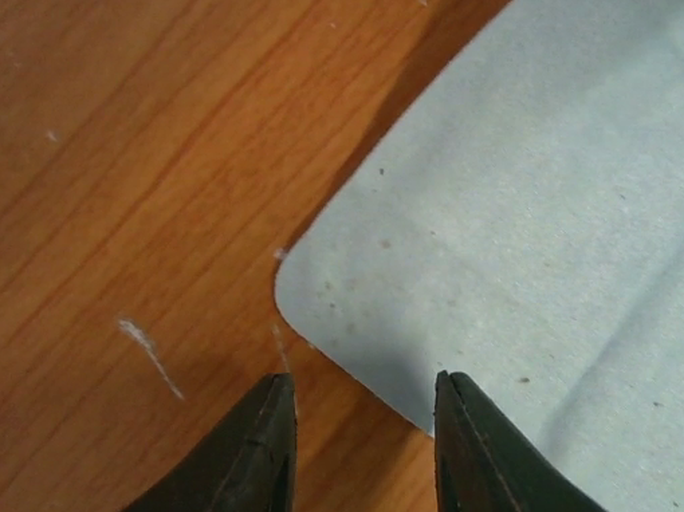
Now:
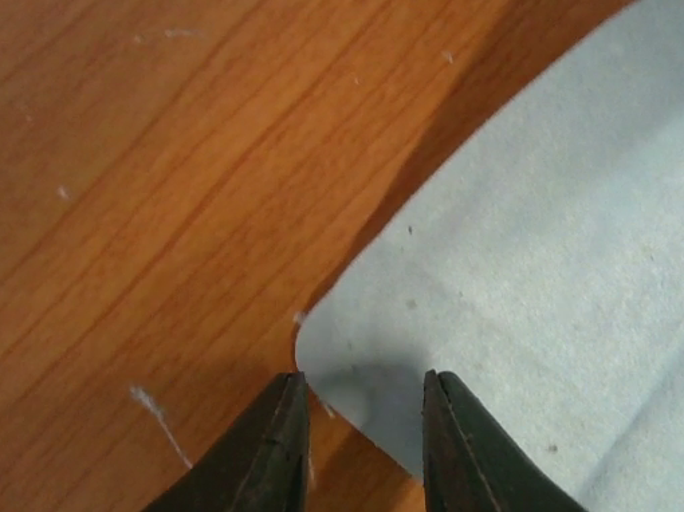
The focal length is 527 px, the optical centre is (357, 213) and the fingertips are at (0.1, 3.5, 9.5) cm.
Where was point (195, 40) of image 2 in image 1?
out of view
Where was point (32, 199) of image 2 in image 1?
[22, 142]
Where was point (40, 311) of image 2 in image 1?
[32, 250]
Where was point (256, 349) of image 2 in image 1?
[239, 285]
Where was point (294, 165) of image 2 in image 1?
[273, 108]
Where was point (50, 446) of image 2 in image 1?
[46, 375]
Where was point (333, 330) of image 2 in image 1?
[311, 270]
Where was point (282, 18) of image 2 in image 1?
out of view
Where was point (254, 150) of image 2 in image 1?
[234, 94]
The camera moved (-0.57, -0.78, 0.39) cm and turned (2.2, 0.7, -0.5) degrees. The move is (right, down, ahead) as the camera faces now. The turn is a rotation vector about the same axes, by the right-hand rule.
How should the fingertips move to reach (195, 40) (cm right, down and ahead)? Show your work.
Match in image 1: out of view, so can't triangulate
Depth by eye ≈ 10.0 cm
Right of the camera = (x − centre x) × depth ÷ focal length = (195 − 357) × 10.0 ÷ 527 = -3.1 cm
Down from the camera = (y − centre y) × depth ÷ focal length = (40 − 213) × 10.0 ÷ 527 = -3.3 cm
From the fingertips = (right, down, depth) − fingertips = (-3.1, -3.3, 10.0) − (0.1, 3.5, 9.5) = (-3.2, -6.8, 0.5) cm
Would the fingertips close on that exact spot? no
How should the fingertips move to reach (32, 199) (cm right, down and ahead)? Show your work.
Match in image 1: (22, 142)
Lens distortion: small
Without the rotation = (22, 142) rotated by (-2.2, -0.7, 0.5) degrees = (15, 159)
Parallax in y = 159 − 199 = -40 px
Pixels from centre = 159 − 213 = -54 px
Depth = (focal length × move down − pixels from centre × move ahead) ÷ parallax = (527 × (-0.78) − (-54) × 0.39) ÷ (-40) = (-411.06 − (-21.06)) ÷ (-40) = -390 ÷ (-40) = 9.8 cm
Right of the camera = (x − centre x) × depth ÷ focal length = (32 − 357) × 9.8 ÷ 527 = -6.0 cm
Down from the camera = (y − centre y) × depth ÷ focal length = (199 − 213) × 9.8 ÷ 527 = -0.3 cm
From the fingertips = (right, down, depth) − fingertips = (-6.0, -0.3, 9.8) − (0.1, 3.5, 9.5) = (-6.1, -3.8, 0.3) cm
Would the fingertips close on that exact spot? no
